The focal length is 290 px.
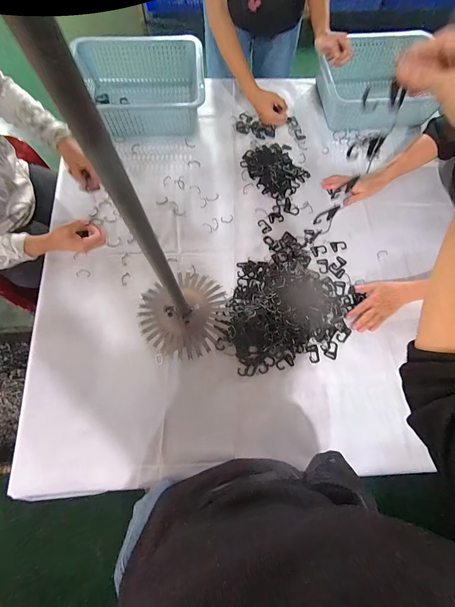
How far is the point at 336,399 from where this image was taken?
0.673 m

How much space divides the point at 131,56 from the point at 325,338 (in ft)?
3.361

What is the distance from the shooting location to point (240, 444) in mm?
630

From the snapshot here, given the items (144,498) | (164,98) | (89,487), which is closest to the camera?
(144,498)

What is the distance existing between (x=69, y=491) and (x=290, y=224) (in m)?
0.829

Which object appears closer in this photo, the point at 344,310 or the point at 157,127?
the point at 344,310

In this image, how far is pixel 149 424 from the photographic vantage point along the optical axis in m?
0.648

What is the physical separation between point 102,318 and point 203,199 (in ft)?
1.407

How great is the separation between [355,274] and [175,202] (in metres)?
0.535

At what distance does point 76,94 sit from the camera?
19.4 cm

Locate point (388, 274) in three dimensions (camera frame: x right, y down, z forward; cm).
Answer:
(42.2, -7.6, 76.8)

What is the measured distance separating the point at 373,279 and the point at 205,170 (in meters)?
0.568

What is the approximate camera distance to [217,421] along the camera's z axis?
65.2 cm

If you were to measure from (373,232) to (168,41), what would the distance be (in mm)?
843

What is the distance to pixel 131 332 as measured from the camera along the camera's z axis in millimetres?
741

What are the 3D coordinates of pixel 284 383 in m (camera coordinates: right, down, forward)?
(0.133, 0.187, 0.681)

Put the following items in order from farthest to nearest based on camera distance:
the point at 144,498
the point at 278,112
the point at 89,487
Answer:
1. the point at 278,112
2. the point at 89,487
3. the point at 144,498

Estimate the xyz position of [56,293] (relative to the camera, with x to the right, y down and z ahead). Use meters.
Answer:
(-0.422, -0.024, 0.721)

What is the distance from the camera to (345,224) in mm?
826

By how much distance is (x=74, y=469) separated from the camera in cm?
62.7

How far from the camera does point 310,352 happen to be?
0.705 m

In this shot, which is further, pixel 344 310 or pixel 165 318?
pixel 344 310

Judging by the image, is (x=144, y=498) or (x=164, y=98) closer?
(x=144, y=498)
